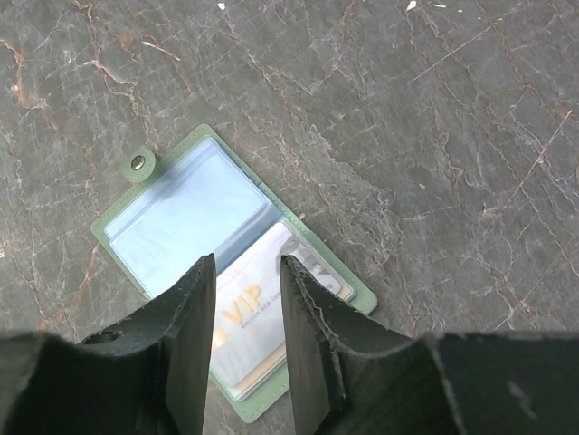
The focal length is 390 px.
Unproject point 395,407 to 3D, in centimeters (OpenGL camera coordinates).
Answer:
(1.1, -2.1, -4.4)

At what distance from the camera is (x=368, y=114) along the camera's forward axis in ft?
0.83

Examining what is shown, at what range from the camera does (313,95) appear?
25.9 centimetres

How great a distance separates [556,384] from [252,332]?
20.5cm

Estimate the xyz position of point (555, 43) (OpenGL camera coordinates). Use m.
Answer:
(0.162, 0.107, -0.256)

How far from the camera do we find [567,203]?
9.42 inches

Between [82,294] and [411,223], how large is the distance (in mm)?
213

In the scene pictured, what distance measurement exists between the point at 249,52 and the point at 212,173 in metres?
0.09

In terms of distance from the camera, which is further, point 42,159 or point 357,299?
point 42,159

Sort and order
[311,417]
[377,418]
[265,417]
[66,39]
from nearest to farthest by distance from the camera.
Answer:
[377,418]
[311,417]
[265,417]
[66,39]

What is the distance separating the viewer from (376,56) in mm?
261

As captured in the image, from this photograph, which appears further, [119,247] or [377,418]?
[119,247]

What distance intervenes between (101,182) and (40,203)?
0.05m

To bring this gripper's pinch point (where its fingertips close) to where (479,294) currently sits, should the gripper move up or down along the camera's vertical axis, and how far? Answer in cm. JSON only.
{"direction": "down", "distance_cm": 2.7}

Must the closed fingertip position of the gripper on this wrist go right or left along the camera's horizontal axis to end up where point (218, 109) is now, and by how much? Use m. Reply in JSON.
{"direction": "left", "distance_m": 0.032}

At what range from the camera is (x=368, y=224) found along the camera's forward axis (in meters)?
0.24

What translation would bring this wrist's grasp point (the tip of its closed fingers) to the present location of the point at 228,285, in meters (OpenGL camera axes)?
(-0.021, -0.023, -0.084)

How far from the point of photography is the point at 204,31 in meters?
0.27

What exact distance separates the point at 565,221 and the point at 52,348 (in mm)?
271

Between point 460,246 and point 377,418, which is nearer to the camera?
point 377,418

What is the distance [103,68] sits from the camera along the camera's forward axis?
27.1cm

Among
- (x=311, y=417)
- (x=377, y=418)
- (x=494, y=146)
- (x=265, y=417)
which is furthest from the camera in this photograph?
(x=494, y=146)

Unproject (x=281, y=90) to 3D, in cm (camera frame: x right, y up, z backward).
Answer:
(-0.6, 8.4, -26.0)

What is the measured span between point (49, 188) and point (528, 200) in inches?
12.08

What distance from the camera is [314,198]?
24.7 cm

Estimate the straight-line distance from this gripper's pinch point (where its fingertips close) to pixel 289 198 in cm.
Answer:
10.5

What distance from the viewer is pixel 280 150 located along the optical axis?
25.3 centimetres
